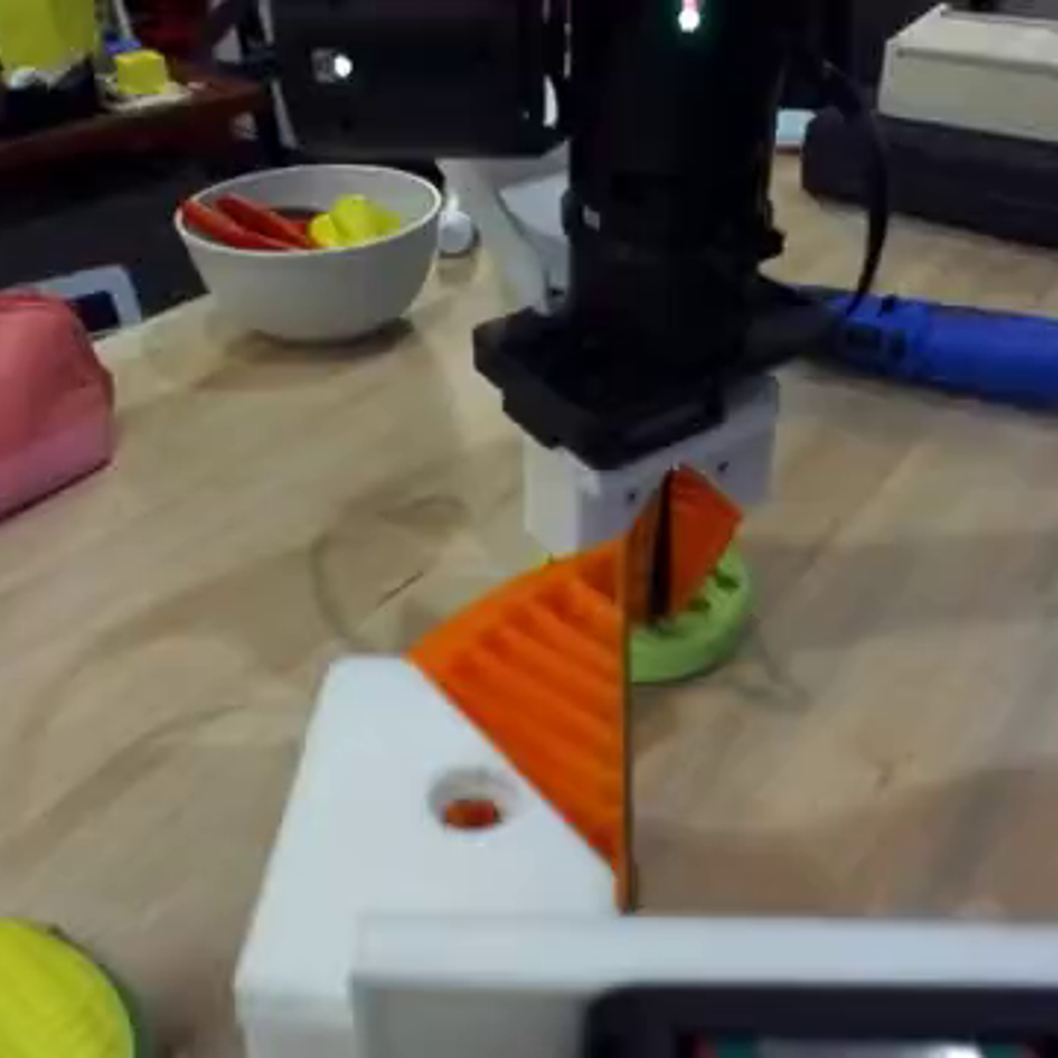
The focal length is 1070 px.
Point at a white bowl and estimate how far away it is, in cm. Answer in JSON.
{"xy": [312, 295], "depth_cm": 59.7}
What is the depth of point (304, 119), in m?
0.275
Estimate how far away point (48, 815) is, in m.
0.362
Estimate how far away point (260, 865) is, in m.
0.345
